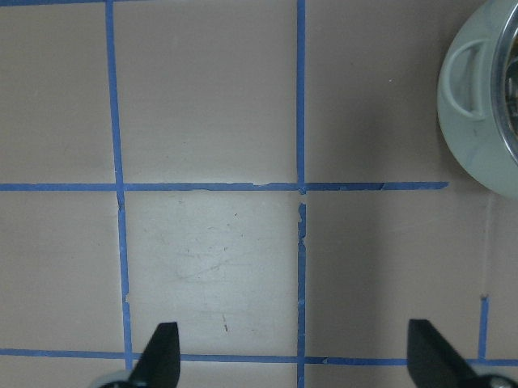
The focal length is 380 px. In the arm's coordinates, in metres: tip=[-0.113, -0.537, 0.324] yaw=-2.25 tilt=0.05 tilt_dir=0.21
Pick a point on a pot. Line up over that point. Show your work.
Pot: at (477, 104)
Where the gripper would land: (283, 219)
Offset right in the picture ≈ 0.178 m
Offset up in the picture ≈ 0.122 m
Picture right, in the arm's axes = (cos(yaw), sin(yaw)) = (cos(-2.25), sin(-2.25)) = (-0.628, -0.778)
Picture up, in the arm's axes = (-sin(yaw), cos(yaw)) = (0.778, -0.628)
Move = offset right * picture right + offset up * picture up = 0.178 * (-0.628, -0.778) + 0.122 * (0.778, -0.628) = (-0.017, -0.215) m
Target = tip + move = (-0.113, -0.537) + (-0.017, -0.215) = (-0.130, -0.752) m
Distance to move = sqrt((-0.017)^2 + (-0.215)^2) = 0.216 m
Lined up already (within 0.02 m)? 0.216 >= 0.02, so no
